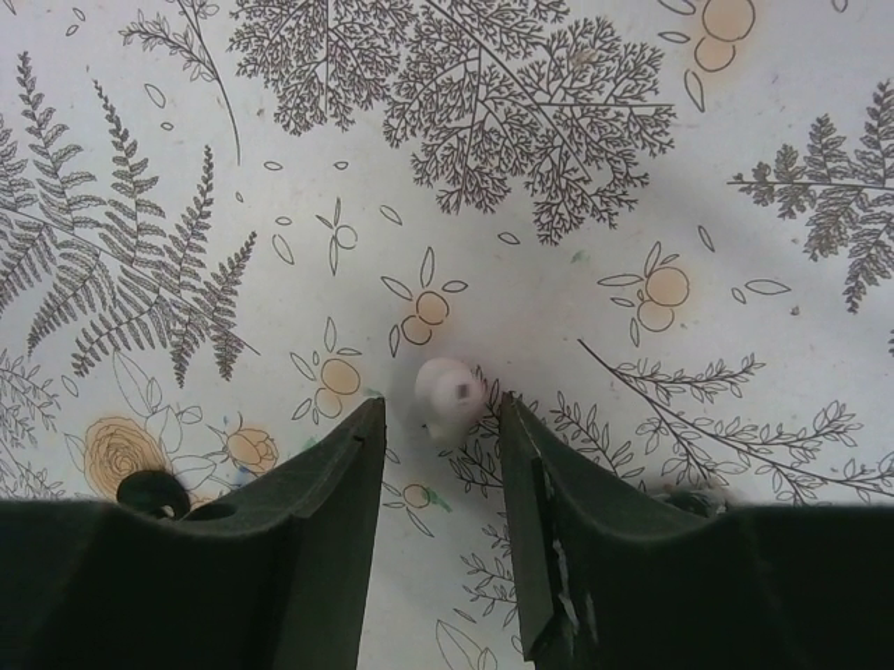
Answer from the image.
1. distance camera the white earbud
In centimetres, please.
The depth is 15.1 cm.
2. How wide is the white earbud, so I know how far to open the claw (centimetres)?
Looks like 1.9 cm.
